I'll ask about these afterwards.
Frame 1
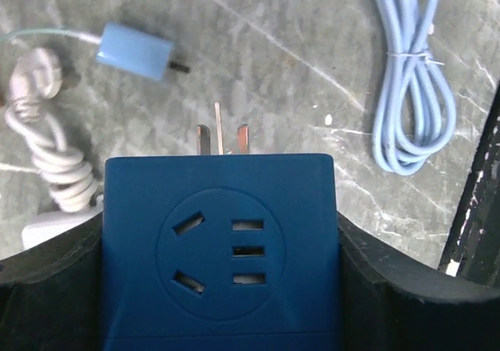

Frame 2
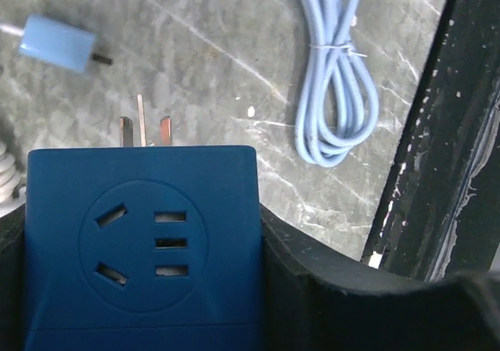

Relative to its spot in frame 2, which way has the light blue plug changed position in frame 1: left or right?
Right.
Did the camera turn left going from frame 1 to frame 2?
No.
